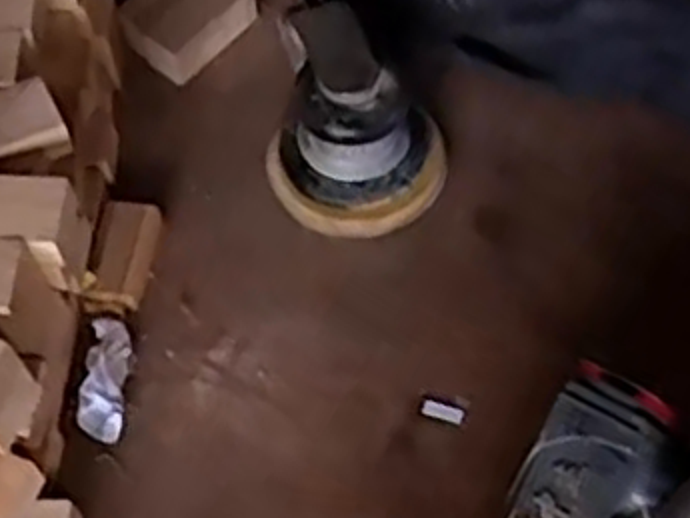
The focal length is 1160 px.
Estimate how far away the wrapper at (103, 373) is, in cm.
68.2
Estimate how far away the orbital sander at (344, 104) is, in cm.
75.0
